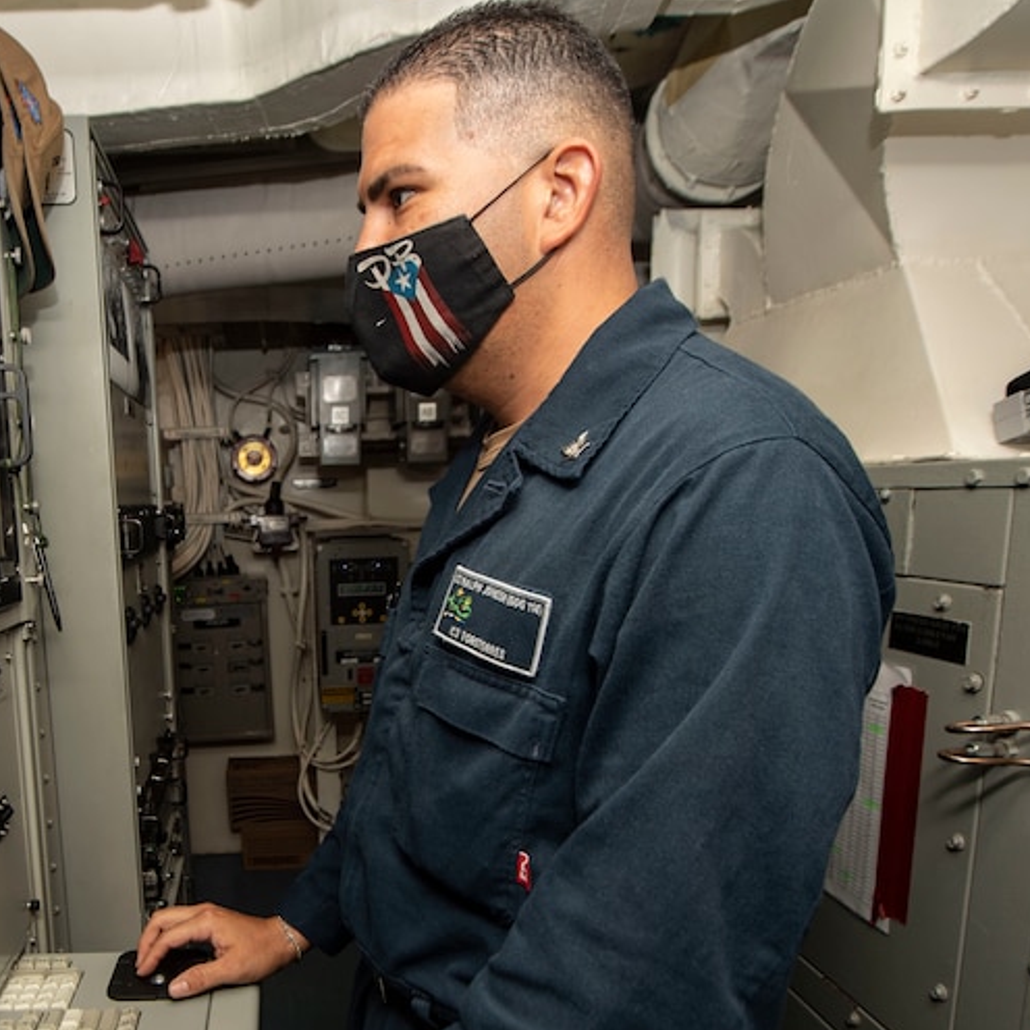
the chest pocket at 474,777 end-to-end length - 13 centimetres
